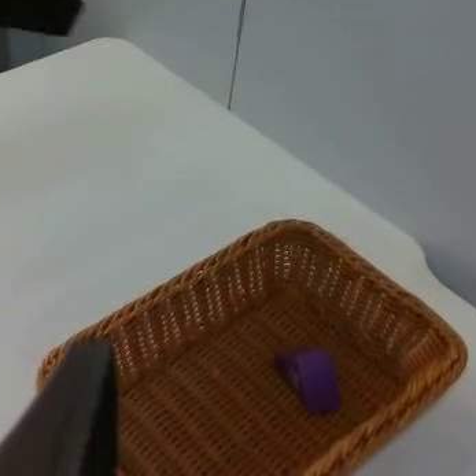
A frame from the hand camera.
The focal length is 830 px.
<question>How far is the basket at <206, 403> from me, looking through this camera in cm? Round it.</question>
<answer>66</answer>
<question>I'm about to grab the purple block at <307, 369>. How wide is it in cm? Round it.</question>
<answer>4</answer>
